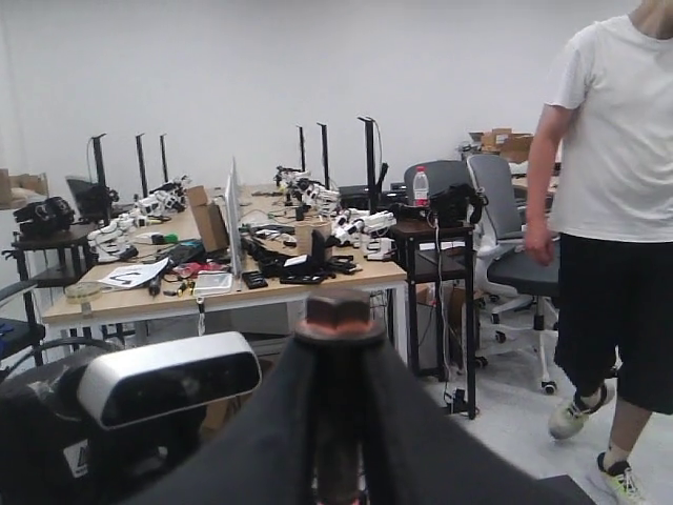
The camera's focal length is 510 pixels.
| depth reading for the spot at [40, 144] | 3.83 m |
| closer to viewer the spot at [162, 91] vs the spot at [595, 482] | The spot at [595, 482] |
| camera range to the spot at [599, 326] | 1.62 m |
| farther item, the spot at [399, 401] vs the spot at [189, 265] | The spot at [189, 265] |
| the spot at [358, 88] depth value | 4.10 m |
| the spot at [189, 265] / the spot at [399, 401] distance | 1.93 m |
| d(the spot at [40, 144], the spot at [599, 326]) | 3.85 m |
